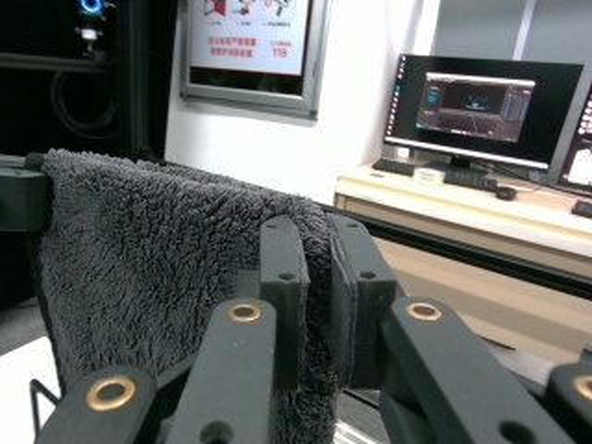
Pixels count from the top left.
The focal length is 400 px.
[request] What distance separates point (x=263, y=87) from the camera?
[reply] 4.8 feet
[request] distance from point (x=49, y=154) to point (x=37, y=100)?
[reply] 4.6 feet
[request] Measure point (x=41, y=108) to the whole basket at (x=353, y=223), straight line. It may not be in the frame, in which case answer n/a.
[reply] n/a
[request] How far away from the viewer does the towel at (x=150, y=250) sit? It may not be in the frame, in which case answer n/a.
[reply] 0.5 feet
